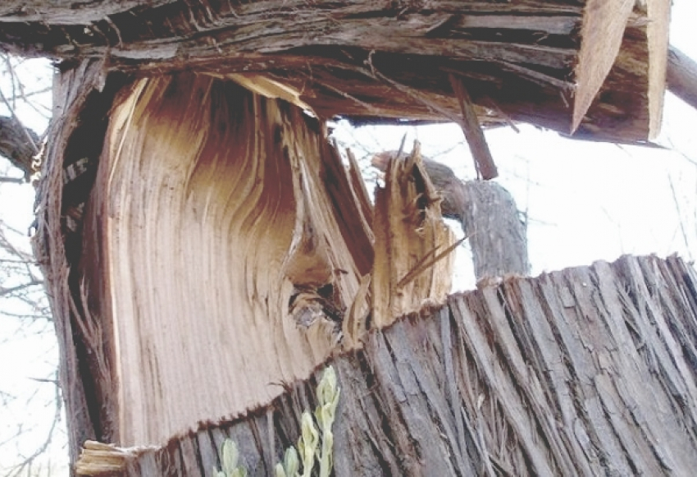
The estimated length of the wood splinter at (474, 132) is 9 cm.
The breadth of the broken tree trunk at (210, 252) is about 41 cm.
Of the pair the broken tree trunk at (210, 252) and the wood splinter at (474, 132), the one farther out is the broken tree trunk.
